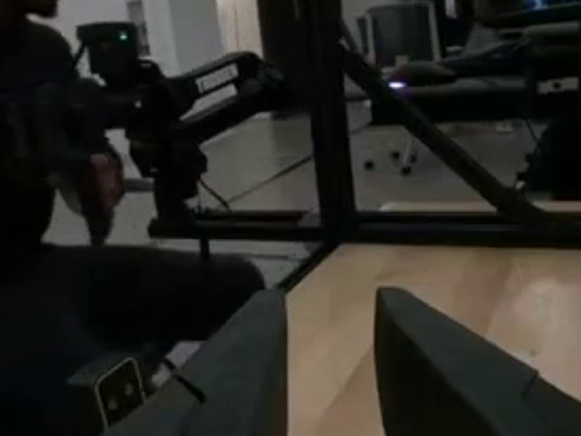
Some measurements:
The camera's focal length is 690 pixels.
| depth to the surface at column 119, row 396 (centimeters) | 46.2 |
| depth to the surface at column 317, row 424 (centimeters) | 44.6 |
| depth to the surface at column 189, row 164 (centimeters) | 89.7 |
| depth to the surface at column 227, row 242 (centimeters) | 90.1 |
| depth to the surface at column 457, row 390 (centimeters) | 7.3 |
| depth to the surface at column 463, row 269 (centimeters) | 66.4 |
